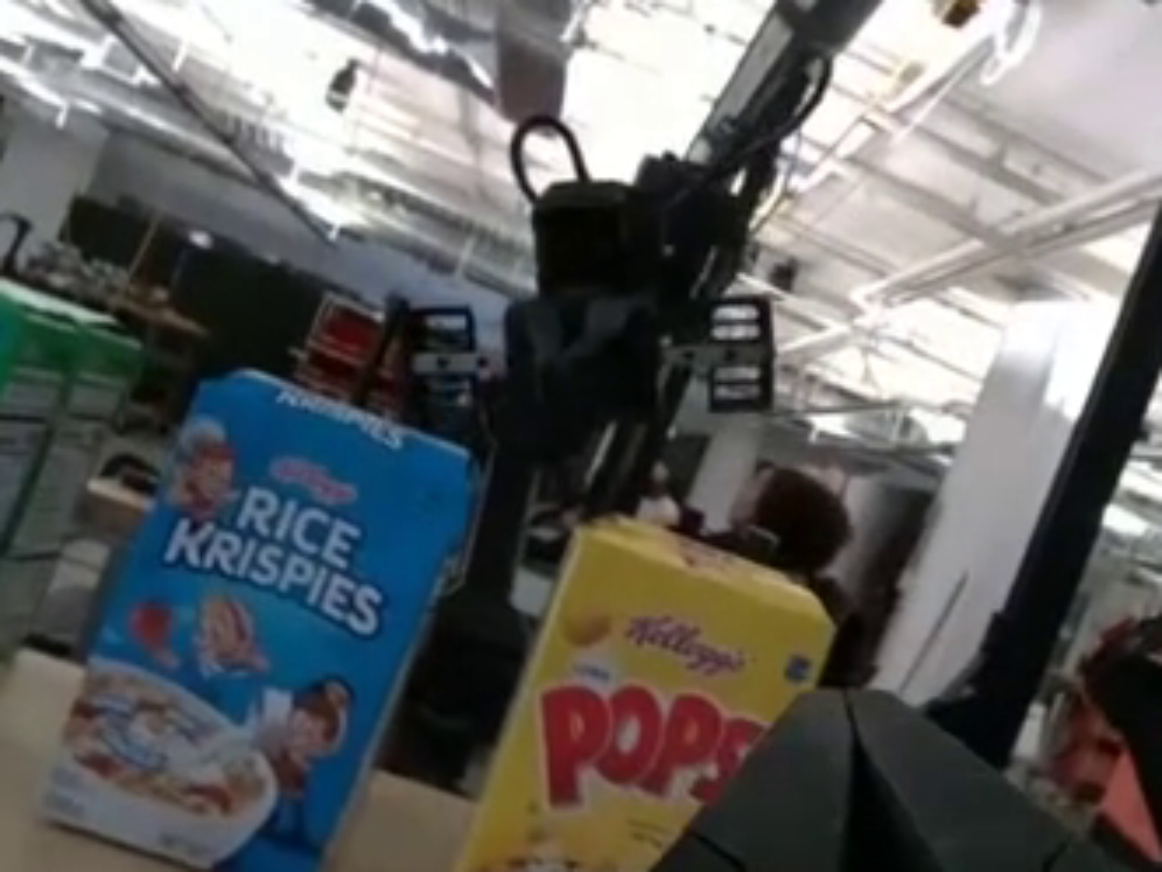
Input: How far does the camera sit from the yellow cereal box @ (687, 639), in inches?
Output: 11.7 inches, roughly.
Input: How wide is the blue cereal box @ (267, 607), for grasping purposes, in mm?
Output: Maybe 76 millimetres.
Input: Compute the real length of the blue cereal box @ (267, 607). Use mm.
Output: I'd say 126 millimetres.
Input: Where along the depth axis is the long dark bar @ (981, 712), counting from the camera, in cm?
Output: 79.8 centimetres from the camera.
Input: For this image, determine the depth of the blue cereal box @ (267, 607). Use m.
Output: Maybe 0.295 metres.
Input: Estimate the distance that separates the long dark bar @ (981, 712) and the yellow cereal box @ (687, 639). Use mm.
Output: Just about 539 millimetres.
